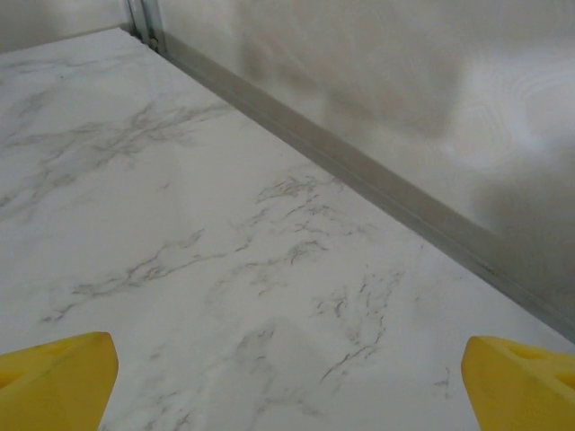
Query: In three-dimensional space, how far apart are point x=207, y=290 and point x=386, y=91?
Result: 197 mm
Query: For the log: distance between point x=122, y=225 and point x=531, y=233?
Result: 273 mm
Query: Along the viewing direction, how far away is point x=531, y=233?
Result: 239 mm
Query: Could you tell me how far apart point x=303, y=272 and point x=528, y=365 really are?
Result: 143 mm
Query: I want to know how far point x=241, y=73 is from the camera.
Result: 393 mm
